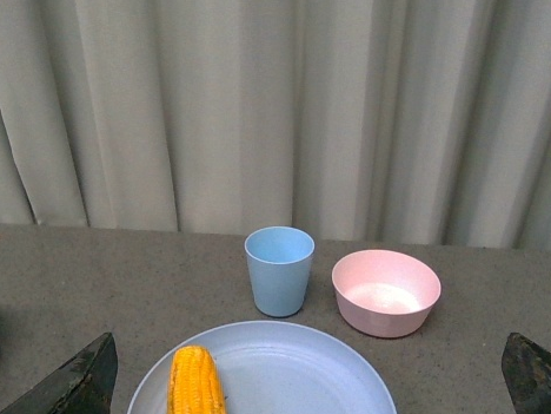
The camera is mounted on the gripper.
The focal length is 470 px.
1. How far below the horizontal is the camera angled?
27 deg
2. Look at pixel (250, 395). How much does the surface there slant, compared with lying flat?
1 deg
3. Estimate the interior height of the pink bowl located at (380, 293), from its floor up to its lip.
4 cm
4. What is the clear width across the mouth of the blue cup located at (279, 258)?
7 cm
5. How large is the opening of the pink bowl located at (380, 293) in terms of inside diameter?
11 cm
